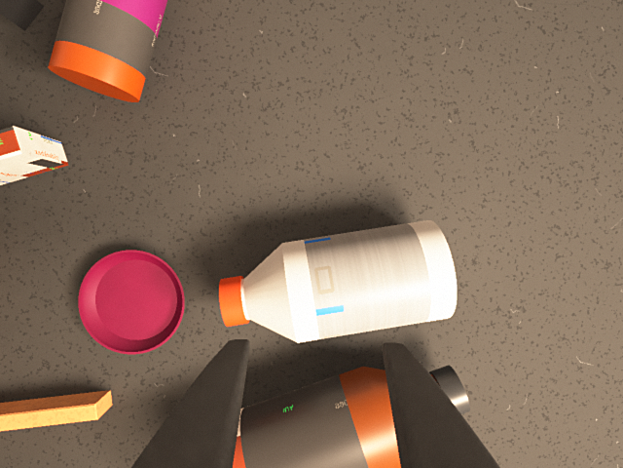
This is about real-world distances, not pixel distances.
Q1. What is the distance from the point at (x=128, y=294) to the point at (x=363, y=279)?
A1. Approximately 16.6 centimetres.

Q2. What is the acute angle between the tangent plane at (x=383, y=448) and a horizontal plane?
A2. Approximately 5°.

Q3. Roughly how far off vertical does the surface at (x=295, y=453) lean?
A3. Approximately 70°.

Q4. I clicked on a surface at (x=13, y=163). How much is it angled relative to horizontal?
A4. Approximately 90°.

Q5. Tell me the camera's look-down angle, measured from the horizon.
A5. Approximately 87°.

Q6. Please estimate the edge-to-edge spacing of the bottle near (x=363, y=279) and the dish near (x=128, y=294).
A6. Approximately 3.1 centimetres.

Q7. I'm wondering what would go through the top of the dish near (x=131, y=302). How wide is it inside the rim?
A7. Approximately 6.8 centimetres.

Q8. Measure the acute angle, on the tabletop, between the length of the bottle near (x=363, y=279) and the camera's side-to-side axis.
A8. Approximately 9°.

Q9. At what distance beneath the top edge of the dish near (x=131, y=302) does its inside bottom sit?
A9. Approximately 0.8 centimetres.

